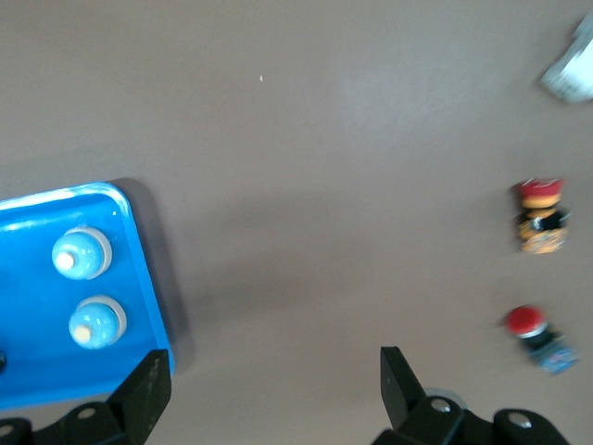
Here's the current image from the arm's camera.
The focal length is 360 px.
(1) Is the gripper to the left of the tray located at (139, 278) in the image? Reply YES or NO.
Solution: NO
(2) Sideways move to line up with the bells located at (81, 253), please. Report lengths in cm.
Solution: left: 24.0 cm
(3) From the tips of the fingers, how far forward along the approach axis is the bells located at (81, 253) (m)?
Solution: 0.253 m
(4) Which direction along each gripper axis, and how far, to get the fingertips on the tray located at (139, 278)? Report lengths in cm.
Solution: left: 17.4 cm, then down: 3.4 cm, then forward: 25.5 cm
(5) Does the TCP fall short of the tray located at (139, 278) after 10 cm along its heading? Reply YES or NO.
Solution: YES
